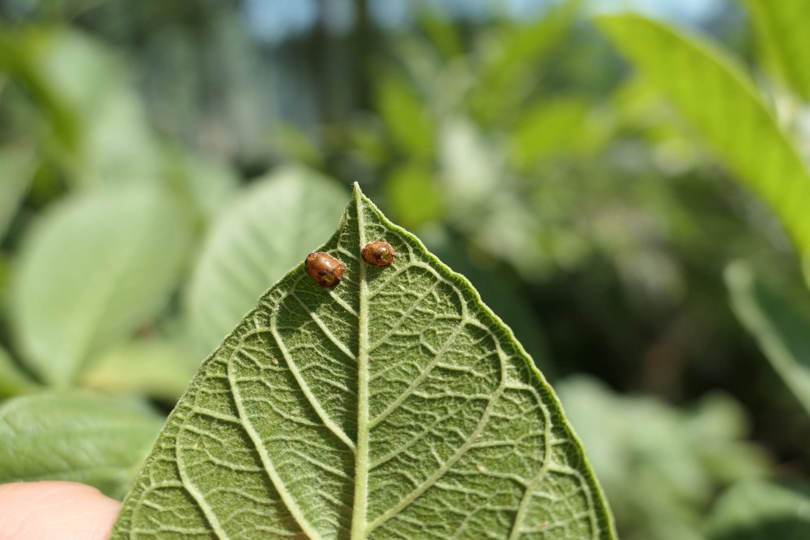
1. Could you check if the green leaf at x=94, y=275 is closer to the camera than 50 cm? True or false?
true
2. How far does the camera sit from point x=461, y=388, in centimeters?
The depth is 10.8 cm.
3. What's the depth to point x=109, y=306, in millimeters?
196 mm from the camera.
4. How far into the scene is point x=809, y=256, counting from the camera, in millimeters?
Close to 170 mm.
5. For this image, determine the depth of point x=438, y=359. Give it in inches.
I'd say 4.2 in.
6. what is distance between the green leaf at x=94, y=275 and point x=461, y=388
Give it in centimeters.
I'd say 12.9 cm.
